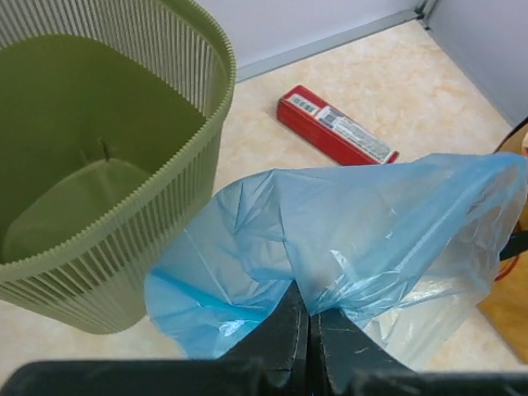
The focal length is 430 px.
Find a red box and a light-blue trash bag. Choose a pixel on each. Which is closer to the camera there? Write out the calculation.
Red box: pixel (320, 124), depth ≈ 60.7 cm
Light-blue trash bag: pixel (353, 232), depth ≈ 12.9 cm
Comparison: 12.9 < 60.7
Answer: light-blue trash bag
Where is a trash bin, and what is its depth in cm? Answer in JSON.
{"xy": [97, 76], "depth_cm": 43.0}
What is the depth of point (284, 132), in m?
0.644
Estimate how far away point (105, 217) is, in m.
0.232
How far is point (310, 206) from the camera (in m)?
0.140
